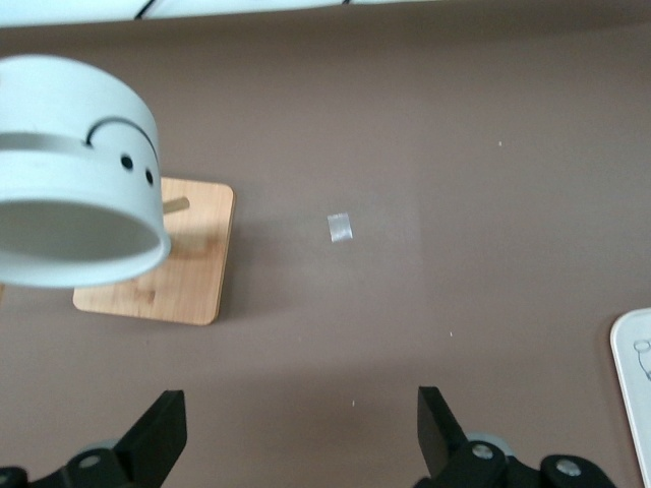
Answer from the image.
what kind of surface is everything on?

it's a plain, smooth brownish-grey surface, like a tabletop.

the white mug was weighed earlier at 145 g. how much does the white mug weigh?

the white mug weighs 145 g.

How far is the spot at pixel (505, 382) located from the cup at (73, 193)?

44.1 cm

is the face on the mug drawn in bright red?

no, it's drawn in black

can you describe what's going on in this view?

a white mug with a simple smiley face hangs upside down at the left, next to a light wooden base with a peg. a small silvery scrap sits near the middle of a brownish surface, and part of a white item with a line drawing shows at the right edge. two black gripper fingers poke in from the bottom.

